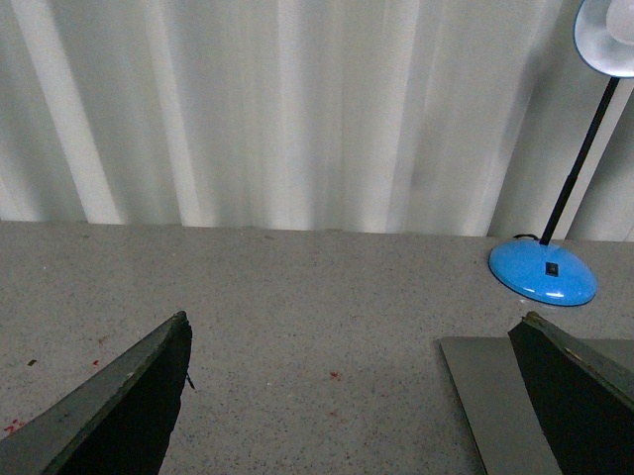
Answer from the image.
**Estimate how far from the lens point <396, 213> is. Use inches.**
It's 24.7 inches away.

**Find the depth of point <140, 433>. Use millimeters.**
About 76 millimeters from the camera.

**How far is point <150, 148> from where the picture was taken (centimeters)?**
59.7 centimeters or so.

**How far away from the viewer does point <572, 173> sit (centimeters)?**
Estimated at 51.5 centimeters.

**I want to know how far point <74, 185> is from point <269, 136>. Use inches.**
Close to 13.1 inches.

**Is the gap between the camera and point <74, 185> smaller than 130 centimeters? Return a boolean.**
True

